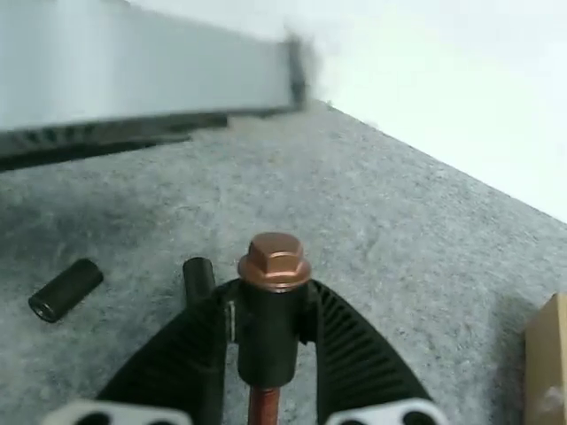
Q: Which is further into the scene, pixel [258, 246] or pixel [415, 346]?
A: Pixel [415, 346].
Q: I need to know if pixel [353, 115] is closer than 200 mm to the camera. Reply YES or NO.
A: NO.
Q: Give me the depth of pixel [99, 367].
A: About 196 mm.
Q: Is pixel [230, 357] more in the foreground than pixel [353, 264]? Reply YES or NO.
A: YES.
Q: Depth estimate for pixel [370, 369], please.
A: About 84 mm.
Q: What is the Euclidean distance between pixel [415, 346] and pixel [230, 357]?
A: About 114 mm.
